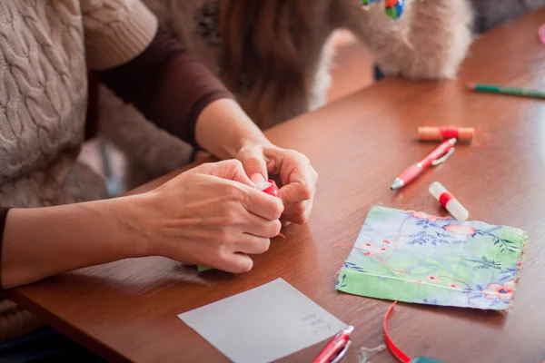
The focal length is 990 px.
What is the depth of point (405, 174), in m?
1.147
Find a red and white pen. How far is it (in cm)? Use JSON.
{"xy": [425, 163], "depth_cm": 116.9}
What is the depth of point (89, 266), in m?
1.029
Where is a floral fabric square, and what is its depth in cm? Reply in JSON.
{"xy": [433, 260], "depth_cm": 101.4}
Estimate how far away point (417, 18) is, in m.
1.386
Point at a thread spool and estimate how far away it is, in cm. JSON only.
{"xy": [445, 133], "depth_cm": 122.8}
